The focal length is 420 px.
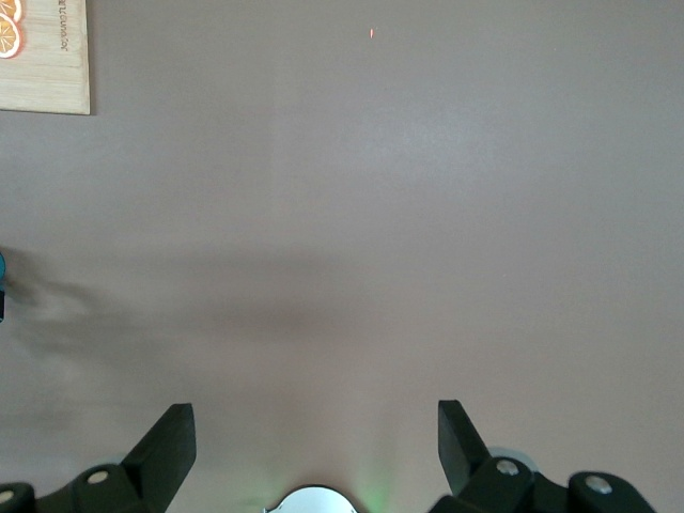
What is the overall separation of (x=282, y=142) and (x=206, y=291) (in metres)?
0.265

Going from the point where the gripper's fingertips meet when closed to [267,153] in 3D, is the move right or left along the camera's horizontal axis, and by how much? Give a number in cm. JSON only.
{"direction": "left", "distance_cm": 10.6}

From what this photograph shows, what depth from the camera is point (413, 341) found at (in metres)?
0.672

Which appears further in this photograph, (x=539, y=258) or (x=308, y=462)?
(x=308, y=462)

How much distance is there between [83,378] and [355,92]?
0.651 metres

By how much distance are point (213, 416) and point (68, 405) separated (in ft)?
0.827

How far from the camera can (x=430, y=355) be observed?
676 mm

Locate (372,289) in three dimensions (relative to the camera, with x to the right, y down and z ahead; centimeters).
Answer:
(4.4, 4.9, 65.9)

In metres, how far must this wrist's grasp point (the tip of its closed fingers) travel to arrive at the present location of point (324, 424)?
0.582

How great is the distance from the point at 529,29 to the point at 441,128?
0.605 ft

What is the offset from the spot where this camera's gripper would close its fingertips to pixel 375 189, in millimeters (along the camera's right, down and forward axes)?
(58, -164, 470)

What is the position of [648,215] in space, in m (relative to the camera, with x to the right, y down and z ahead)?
(0.467, -0.066, 0.630)

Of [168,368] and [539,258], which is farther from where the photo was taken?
[168,368]

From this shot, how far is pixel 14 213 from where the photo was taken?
0.653 m

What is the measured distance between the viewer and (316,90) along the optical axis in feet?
2.008

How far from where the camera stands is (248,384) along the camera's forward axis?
0.692 m

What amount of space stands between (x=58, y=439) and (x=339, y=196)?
0.650 meters

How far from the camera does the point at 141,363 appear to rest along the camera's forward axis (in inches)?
27.20

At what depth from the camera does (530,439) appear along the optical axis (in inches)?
27.37

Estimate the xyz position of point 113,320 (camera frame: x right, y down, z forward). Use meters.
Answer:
(-0.382, 0.102, 0.679)

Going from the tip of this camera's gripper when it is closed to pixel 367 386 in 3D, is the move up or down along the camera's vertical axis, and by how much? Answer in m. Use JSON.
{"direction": "down", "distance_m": 0.153}

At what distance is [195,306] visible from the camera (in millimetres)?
672

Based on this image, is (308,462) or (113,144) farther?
(308,462)

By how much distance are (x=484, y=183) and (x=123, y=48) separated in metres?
0.577

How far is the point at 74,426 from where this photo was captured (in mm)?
714
